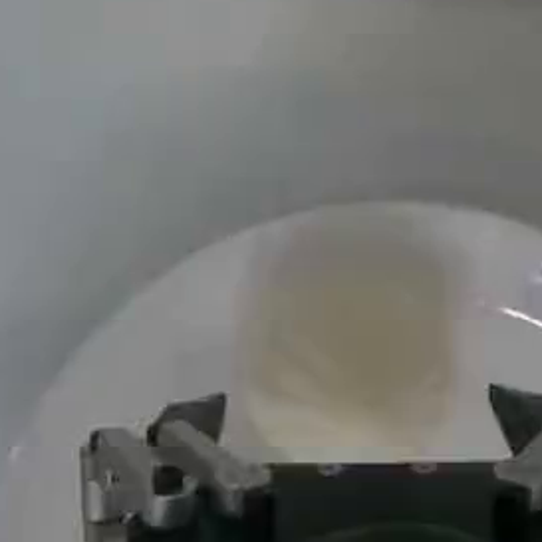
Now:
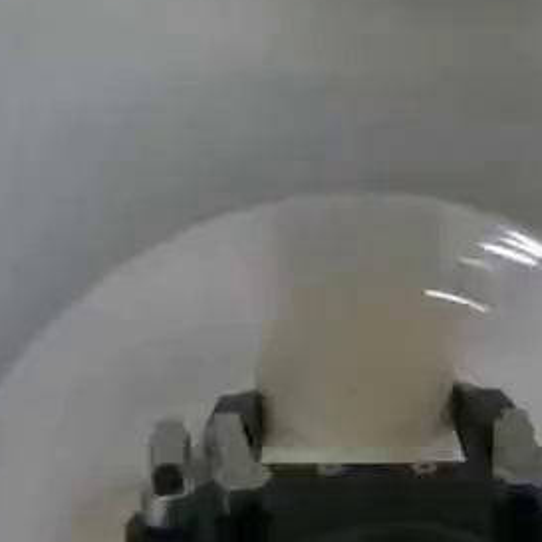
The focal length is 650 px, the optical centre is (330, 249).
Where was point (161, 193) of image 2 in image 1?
[206, 198]
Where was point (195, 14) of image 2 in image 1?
[240, 28]
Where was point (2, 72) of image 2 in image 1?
[58, 82]
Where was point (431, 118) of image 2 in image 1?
[465, 128]
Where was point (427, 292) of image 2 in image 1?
[459, 297]
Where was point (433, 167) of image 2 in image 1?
[466, 176]
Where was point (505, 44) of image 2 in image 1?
[537, 57]
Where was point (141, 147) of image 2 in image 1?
[188, 155]
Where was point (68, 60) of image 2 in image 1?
[120, 71]
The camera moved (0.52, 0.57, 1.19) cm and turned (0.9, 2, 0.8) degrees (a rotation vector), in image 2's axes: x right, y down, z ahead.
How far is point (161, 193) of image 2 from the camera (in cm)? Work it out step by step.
In image 1: (206, 198)
Lens distortion: small
Corrected for the turn = (206, 198) rotated by (-0.9, -2, -0.8) degrees = (182, 210)
Parallax in x = 182 − 161 = 21 px
Pixels from centre = 182 − 330 = -148 px
Depth = (focal length × move right − pixels from centre × move ahead) ÷ parallax = (650 × 0.52 − (-148) × 1.19) ÷ 21 = (338 − (-176.12)) ÷ 21 = 514.12 ÷ 21 = 24.5 cm
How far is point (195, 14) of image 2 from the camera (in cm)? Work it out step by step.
In image 1: (240, 28)
Lens distortion: small
Corrected for the turn = (240, 28) rotated by (-0.9, -2, -0.8) degrees = (214, 40)
Parallax in y = 40 − 14 = 26 px
Pixels from centre = 40 − 249 = -209 px
Depth = (focal length × move down − pixels from centre × move ahead) ÷ parallax = (650 × 0.57 − (-209) × 1.19) ÷ 26 = (370.5 − (-248.71)) ÷ 26 = 619.21 ÷ 26 = 23.8 cm
